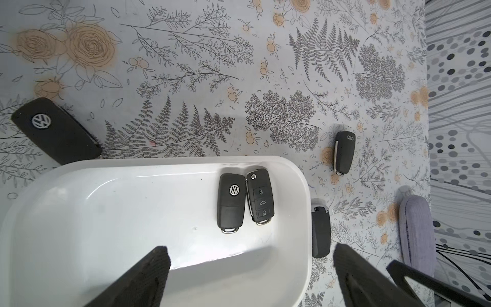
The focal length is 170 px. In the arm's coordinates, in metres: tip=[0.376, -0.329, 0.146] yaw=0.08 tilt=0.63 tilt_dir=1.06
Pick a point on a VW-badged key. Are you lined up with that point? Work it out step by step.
VW-badged key: pixel (232, 203)
Spot straight below the gripper: (209, 201)
Gap right in the picture ≈ 0.025 m
Gap up in the picture ≈ -0.001 m
Picture right, in the arm's axes = (cos(yaw), sin(yaw)) = (cos(0.08), sin(0.08)) = (0.997, 0.080)
Picture up, in the arm's axes = (-sin(yaw), cos(yaw)) = (-0.080, 0.997)
Move = gap right × picture right + gap up × picture up = 0.025 × (0.997, 0.080) + (-0.001) × (-0.080, 0.997) = (0.025, 0.001) m
New position = tip + move = (0.376, -0.329) + (0.025, 0.001) = (0.401, -0.328) m
Length of the move = √(0.025² + 0.001²) = 0.025 m
Lined up (within 0.02 m)? 0.025 ≥ 0.02, so no
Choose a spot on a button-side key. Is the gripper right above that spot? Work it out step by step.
Button-side key: pixel (259, 198)
Spot straight below the gripper: (209, 201)
Gap right in the picture ≈ 0.062 m
Gap up in the picture ≈ 0.002 m
Picture right, in the arm's axes = (cos(yaw), sin(yaw)) = (cos(0.08), sin(0.08)) = (0.997, 0.080)
Picture up, in the arm's axes = (-sin(yaw), cos(yaw)) = (-0.080, 0.997)
Move = gap right × picture right + gap up × picture up = 0.062 × (0.997, 0.080) + 0.002 × (-0.080, 0.997) = (0.062, 0.007) m
New position = tip + move = (0.376, -0.329) + (0.062, 0.007) = (0.438, -0.322) m
Length of the move = √(0.062² + 0.007²) = 0.062 m
Lined up (within 0.02 m)? 0.062 ≥ 0.02, so no
